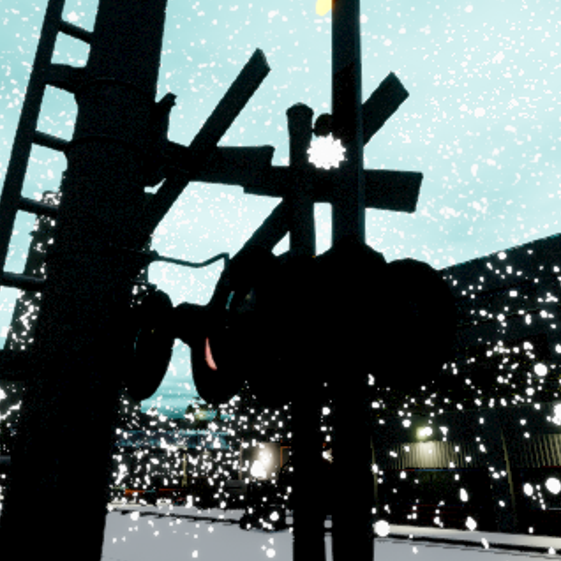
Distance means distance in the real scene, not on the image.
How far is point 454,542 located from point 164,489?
1617 inches

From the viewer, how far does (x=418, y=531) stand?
27.3 metres

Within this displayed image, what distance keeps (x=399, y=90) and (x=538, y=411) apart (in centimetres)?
2543

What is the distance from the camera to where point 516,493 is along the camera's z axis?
26191 mm

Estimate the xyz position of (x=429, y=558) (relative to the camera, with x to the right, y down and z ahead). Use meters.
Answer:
(5.29, 9.37, 21.85)

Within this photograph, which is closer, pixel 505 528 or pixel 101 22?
pixel 101 22

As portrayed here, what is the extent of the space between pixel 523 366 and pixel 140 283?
112 ft

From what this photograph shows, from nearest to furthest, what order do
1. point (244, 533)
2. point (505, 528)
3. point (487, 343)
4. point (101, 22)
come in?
point (101, 22)
point (505, 528)
point (244, 533)
point (487, 343)

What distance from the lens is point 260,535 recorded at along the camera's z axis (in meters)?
30.3

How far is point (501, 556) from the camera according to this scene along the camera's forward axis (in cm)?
2177

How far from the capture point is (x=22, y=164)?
3.48 meters

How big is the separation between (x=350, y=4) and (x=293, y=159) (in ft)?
4.08

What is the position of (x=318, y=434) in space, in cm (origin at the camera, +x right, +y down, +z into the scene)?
(23, 85, 353)

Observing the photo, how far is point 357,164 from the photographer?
140 inches

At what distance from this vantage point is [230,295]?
320cm

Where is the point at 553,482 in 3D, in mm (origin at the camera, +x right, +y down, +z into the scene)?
(2747, 1939, 6051)

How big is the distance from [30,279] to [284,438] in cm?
4741

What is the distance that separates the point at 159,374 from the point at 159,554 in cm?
2336

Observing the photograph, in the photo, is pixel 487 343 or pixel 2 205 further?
pixel 487 343

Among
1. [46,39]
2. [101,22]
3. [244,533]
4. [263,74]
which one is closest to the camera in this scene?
[263,74]

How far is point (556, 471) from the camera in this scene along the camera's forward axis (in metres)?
25.0

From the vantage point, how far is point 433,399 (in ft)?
131
